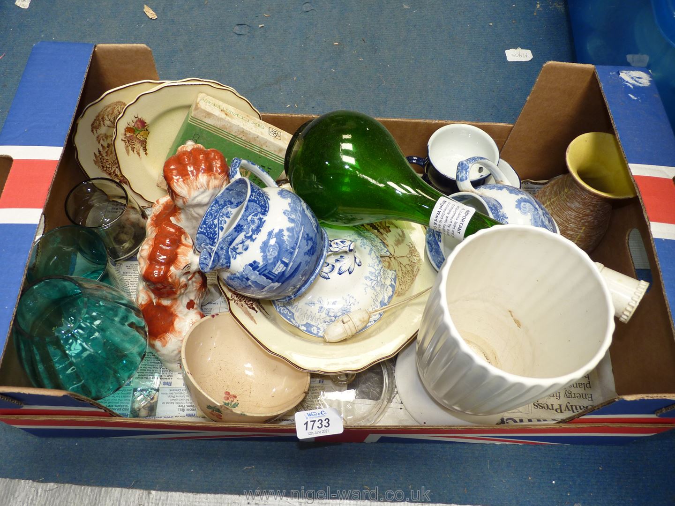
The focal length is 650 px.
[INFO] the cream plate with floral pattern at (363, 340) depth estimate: 56.5 cm.
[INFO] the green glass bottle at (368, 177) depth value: 54.3 cm.
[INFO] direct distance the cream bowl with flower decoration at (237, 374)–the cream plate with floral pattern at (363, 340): 13.4 cm.
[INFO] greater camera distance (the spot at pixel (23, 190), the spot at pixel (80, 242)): The spot at pixel (80, 242).
